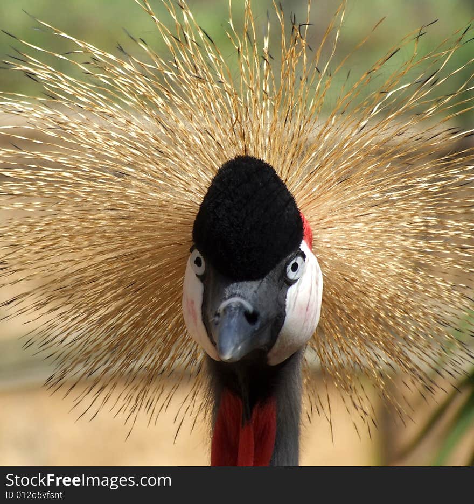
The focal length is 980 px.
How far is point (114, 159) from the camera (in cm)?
51.2
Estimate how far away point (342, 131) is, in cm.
51.2
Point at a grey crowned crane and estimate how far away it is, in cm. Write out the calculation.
Pixel: (251, 310)
Endpoints: (247, 155), (258, 463)
Apparent span = sqrt((258 - 247)**2 + (463 - 155)**2) = 308 px
True span ~ 14.5 cm
Depth = focal length * true span / apparent span = 980 * 14.5 / 308 = 46.1 cm
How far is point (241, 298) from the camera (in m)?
0.443
